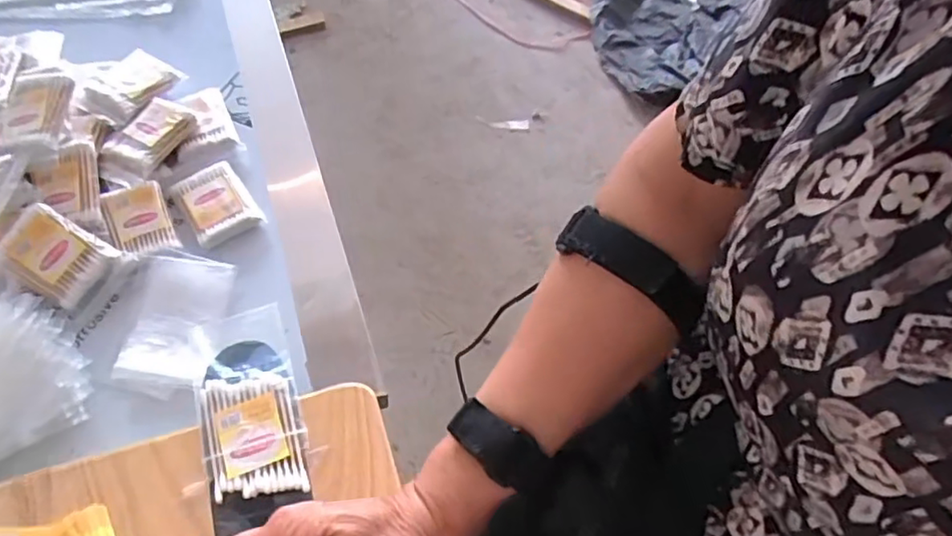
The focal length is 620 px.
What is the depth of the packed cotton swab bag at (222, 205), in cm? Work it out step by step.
Edges: (198, 172), (235, 236)
Physical size ≈ 6.6 cm
Size in pixels = √((235 - 198)² + (236 - 172)²) = 74 px
Depth = focal length · physical size / size in pixels = 620 · 6.6 / 74 = 55.3 cm
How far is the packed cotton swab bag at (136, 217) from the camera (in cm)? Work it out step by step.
Edges: (129, 187), (149, 252)
Physical size ≈ 5.9 cm
Size in pixels = √((149 - 129)² + (252 - 187)²) = 68 px
Depth = focal length · physical size / size in pixels = 620 · 5.9 / 68 = 53.8 cm
